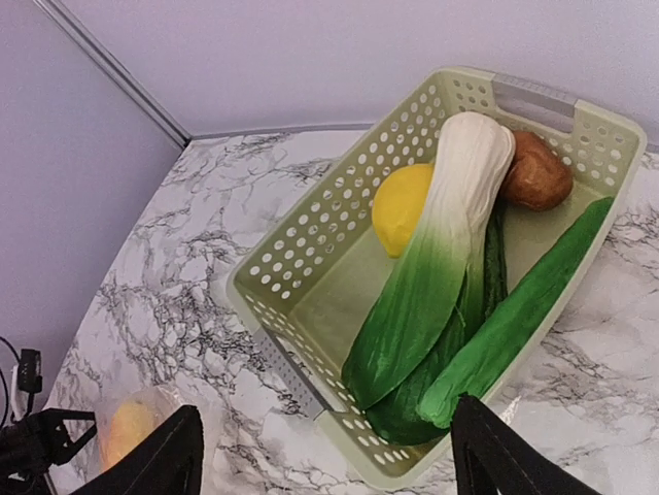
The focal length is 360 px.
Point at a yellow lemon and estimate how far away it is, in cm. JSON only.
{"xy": [402, 206], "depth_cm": 27.1}
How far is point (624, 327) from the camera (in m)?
0.190
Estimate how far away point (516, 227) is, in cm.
27.2
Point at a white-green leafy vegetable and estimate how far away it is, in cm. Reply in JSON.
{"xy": [439, 258], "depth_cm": 21.8}
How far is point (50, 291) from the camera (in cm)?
57.0
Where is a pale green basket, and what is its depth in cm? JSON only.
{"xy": [310, 258], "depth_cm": 32.3}
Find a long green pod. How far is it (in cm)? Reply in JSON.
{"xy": [524, 299], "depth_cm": 18.9}
